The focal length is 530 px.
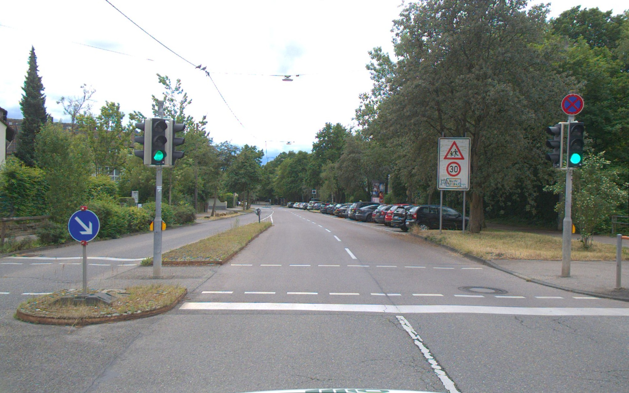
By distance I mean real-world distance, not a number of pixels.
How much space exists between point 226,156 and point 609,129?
3047 centimetres

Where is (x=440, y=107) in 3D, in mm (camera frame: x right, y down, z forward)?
(5598, -3793, 24530)

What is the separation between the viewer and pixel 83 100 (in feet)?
157

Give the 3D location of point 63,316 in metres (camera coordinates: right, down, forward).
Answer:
(-3.15, 1.44, 6.50)

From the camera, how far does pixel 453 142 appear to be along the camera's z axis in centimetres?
2114

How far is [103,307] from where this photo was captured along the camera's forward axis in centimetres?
685

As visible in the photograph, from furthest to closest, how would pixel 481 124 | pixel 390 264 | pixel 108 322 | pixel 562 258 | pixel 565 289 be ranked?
pixel 481 124, pixel 562 258, pixel 390 264, pixel 565 289, pixel 108 322

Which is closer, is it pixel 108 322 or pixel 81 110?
pixel 108 322

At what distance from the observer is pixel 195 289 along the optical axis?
904 cm

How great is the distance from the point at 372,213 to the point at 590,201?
2860 cm

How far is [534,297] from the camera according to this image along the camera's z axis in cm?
878

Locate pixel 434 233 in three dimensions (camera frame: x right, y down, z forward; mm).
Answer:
(4690, 1547, 21537)

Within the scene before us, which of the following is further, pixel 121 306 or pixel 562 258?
pixel 562 258

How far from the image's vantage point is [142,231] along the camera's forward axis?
80.7ft

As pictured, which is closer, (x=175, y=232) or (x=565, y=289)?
(x=565, y=289)

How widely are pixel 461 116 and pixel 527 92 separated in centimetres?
513

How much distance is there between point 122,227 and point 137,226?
2155mm

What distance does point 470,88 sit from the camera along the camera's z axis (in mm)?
18946

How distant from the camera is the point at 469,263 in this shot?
13.8m

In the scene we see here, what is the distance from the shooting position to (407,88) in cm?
2033

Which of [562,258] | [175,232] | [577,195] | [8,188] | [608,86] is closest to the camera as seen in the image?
[562,258]

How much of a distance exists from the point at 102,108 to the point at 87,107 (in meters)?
1.96

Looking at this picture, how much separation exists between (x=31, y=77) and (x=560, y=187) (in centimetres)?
5803
